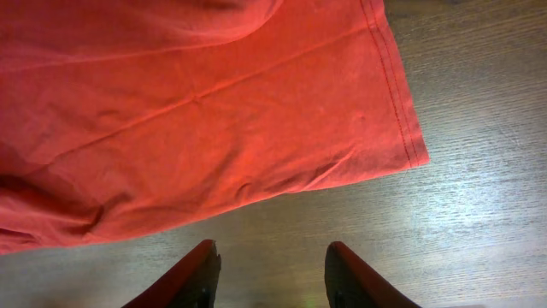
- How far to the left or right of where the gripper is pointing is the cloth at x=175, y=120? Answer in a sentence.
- For the fingers to line up with the cloth at x=175, y=120, the hand should shift 9.0 centimetres left.
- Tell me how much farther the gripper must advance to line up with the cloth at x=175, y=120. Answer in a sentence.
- The gripper's remaining advance to be level with the cloth at x=175, y=120 is 17.5 centimetres.
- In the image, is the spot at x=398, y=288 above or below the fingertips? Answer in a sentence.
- In the image, the spot at x=398, y=288 is below the fingertips.
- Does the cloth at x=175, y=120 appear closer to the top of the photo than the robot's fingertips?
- Yes.
